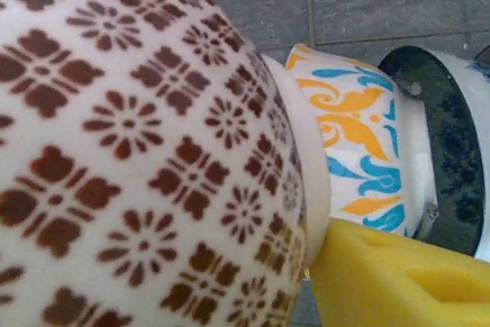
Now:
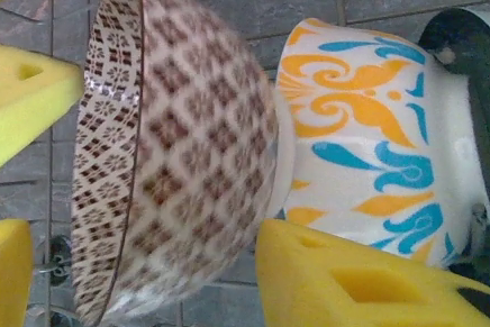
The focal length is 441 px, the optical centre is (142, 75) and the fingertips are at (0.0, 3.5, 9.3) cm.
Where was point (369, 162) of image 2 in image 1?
[355, 172]
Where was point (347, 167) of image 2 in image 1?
[339, 176]
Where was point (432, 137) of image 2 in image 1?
[401, 152]
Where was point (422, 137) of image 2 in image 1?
[394, 152]
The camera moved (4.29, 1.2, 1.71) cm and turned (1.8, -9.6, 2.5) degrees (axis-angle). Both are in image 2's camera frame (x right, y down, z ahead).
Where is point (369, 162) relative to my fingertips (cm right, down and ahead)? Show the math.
Same point in image 1: (355, 172)
Lens distortion: small
Without the rotation = (355, 172) rotated by (-1.8, 9.6, -2.5) degrees = (462, 186)
Disparity in x = 462 - 369 = 93 px
Pixels from centre = 462 - 142 = 320 px
Depth = (focal length * move right - pixels from centre * move ahead) / disparity = (441 * 4.29 - 320 * 1.71) / 93 = (1891.89 - 547.2) / 93 = 1344.69 / 93 = 14.5 cm
Right of the camera = (x - centre x) * depth / focal length = (369 - 142) * 14.5 / 441 = 7.5 cm
Down from the camera = (y - centre y) * depth / focal length = (162 - 75) * 14.5 / 441 = 2.9 cm
Offset = (right, down, depth) - fingertips = (7.5, 2.9, 14.5) - (0.0, 3.5, 9.3) = (7.5, -0.6, 5.2) cm
Between the fingers? no
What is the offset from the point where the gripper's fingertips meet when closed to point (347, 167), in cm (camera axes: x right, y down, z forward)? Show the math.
Same point in image 1: (339, 176)
Lens distortion: small
Without the rotation = (339, 176) rotated by (-1.8, 9.6, -2.5) degrees = (443, 190)
Disparity in x = 443 - 347 = 96 px
Pixels from centre = 443 - 142 = 301 px
Depth = (focal length * move right - pixels from centre * move ahead) / disparity = (441 * 4.29 - 301 * 1.71) / 96 = (1891.89 - 514.71) / 96 = 1377.18 / 96 = 14.3 cm
Right of the camera = (x - centre x) * depth / focal length = (347 - 142) * 14.3 / 441 = 6.6 cm
Down from the camera = (y - centre y) * depth / focal length = (167 - 75) * 14.3 / 441 = 3.0 cm
Offset = (right, down, depth) - fingertips = (6.6, 3.0, 14.3) - (0.0, 3.5, 9.3) = (6.6, -0.5, 5.0) cm
Between the fingers? no
